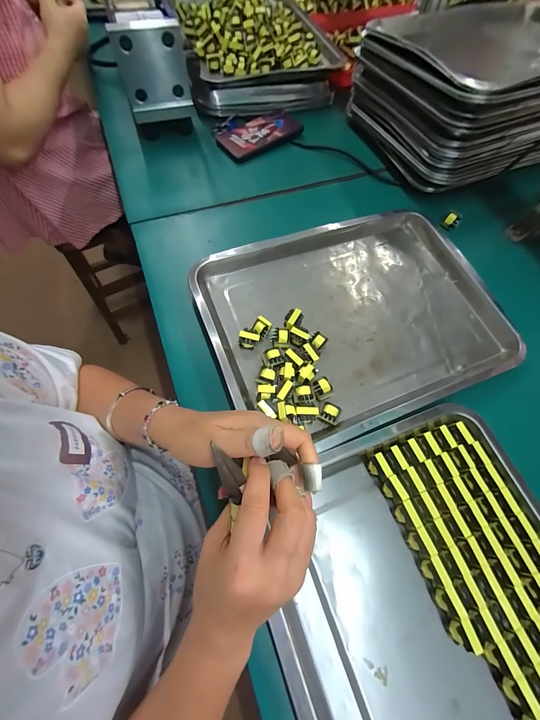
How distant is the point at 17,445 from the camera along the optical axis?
0.218m

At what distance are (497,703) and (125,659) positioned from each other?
1.031 ft

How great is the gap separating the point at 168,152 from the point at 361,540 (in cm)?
70.1

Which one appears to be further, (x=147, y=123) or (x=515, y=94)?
(x=147, y=123)

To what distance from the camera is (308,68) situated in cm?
59.4

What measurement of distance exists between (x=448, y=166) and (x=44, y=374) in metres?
0.599

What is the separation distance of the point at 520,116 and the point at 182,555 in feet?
2.383

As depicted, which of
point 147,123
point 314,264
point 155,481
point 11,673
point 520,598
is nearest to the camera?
point 11,673

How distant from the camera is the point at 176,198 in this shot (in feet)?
1.600

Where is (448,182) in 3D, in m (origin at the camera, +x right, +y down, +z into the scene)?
(0.286, -0.283, 0.466)

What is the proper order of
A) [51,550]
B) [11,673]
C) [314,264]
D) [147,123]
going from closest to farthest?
[11,673]
[51,550]
[314,264]
[147,123]

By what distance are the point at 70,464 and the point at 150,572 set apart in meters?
0.150

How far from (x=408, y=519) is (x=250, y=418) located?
19.3cm

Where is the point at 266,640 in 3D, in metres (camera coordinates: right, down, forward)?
(-0.002, 0.244, 0.253)

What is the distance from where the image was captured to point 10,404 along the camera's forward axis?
0.233 metres

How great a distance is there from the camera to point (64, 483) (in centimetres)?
23.7

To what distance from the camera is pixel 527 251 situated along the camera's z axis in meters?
0.479

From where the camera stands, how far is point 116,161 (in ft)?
1.713

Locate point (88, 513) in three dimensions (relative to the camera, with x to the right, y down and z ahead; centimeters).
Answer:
(-15.2, 13.0, 24.9)

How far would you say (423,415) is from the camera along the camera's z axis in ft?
1.080

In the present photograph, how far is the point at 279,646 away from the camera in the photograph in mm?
236

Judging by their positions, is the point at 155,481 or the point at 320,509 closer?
the point at 320,509

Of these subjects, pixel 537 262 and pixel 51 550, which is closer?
pixel 51 550
